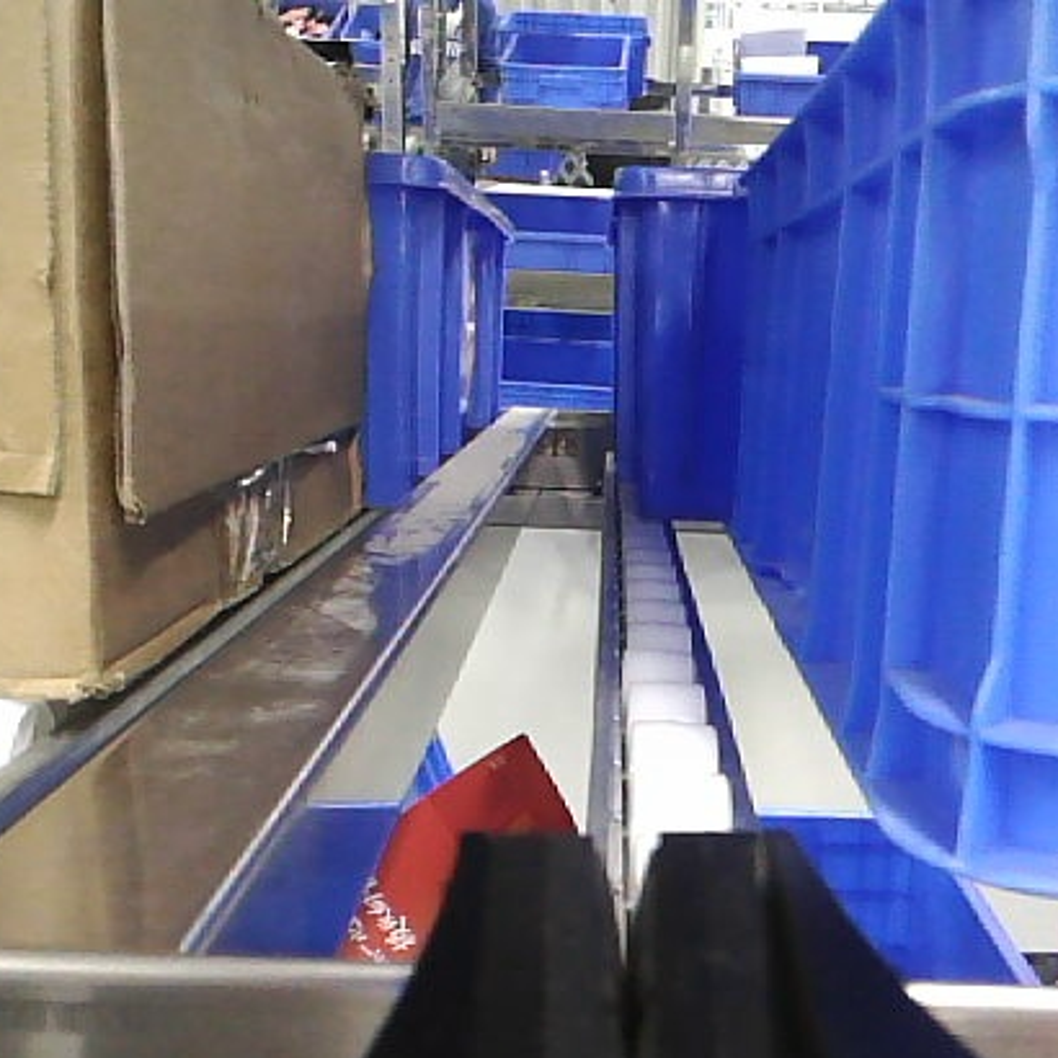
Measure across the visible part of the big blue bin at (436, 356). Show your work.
Real size ≈ 17.8 cm
Endpoints: (435, 469), (439, 161)
Size in the image = sqrt((439 - 435)^2 + (469 - 161)^2) = 308 px
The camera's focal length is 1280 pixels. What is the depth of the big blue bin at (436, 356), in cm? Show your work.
Distance from the camera = focal length * real size / size in the image = 1280 * 17.8 / 308 = 74.0 cm
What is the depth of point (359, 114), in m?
0.591
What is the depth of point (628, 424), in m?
0.671
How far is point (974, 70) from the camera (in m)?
0.216
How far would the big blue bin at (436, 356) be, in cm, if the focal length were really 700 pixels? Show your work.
Distance from the camera = focal length * real size / size in the image = 700 * 17.8 / 308 = 40.5 cm
